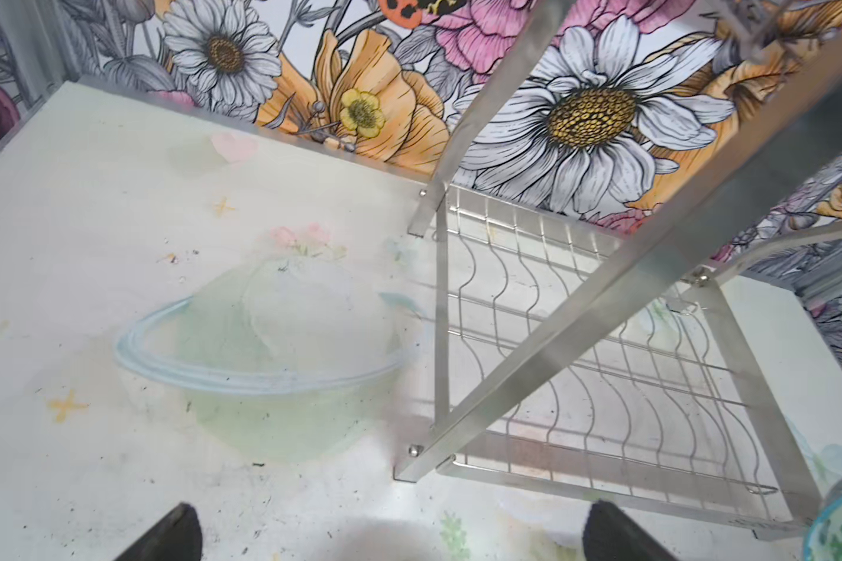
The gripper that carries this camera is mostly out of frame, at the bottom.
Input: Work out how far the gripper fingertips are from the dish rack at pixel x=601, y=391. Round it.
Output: 42 cm in a straight line.
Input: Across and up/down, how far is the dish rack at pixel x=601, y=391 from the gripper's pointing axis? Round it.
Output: Go 23 cm right and 19 cm down.
